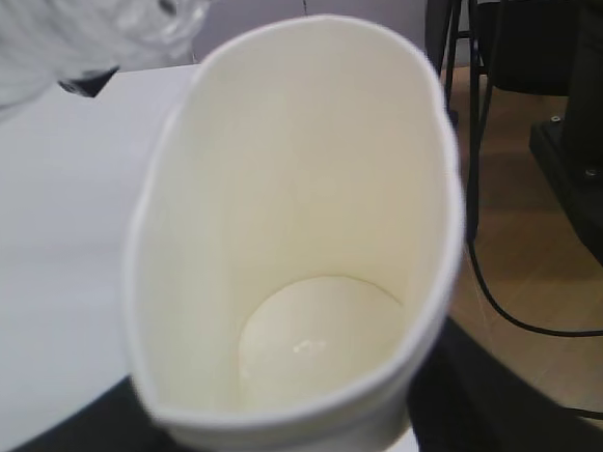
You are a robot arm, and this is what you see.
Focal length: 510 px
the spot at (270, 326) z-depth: 15.3 centimetres.
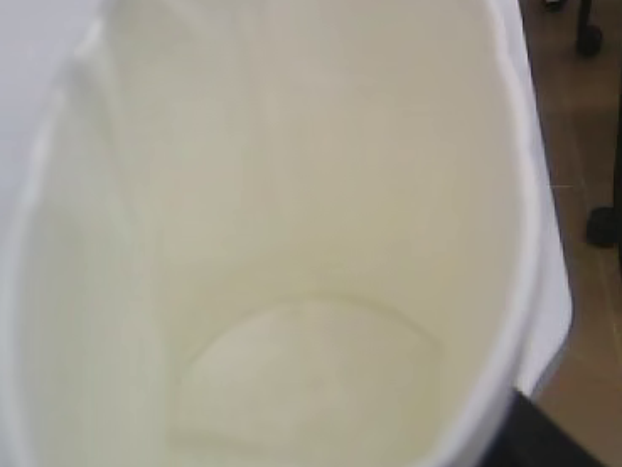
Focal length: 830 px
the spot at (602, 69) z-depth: 190.5 centimetres.
